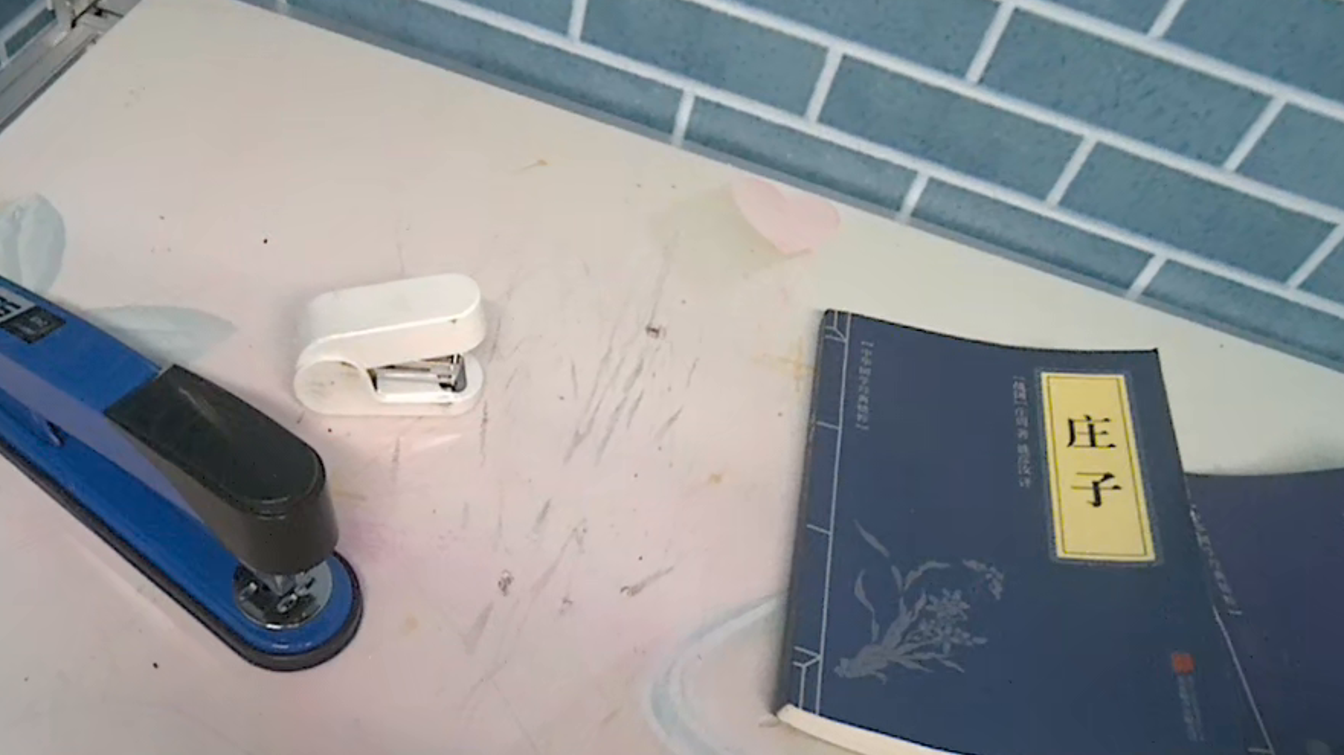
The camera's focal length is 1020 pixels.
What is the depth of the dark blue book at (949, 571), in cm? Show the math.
True size: about 13.1 cm
Endpoints: (794, 552), (1210, 605)
Size in the image = sqrt((1210 - 794)^2 + (605 - 552)^2) = 419 px
Depth = focal length * true size / size in the image = 1020 * 13.1 / 419 = 31.9 cm
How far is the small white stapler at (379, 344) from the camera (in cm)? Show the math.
True size: about 5.7 cm
Endpoints: (302, 344), (479, 344)
Size in the image = 479 - 302 = 177 px
Depth = focal length * true size / size in the image = 1020 * 5.7 / 177 = 32.8 cm
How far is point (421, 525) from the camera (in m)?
0.335
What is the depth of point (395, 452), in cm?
35.0
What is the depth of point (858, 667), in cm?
32.2
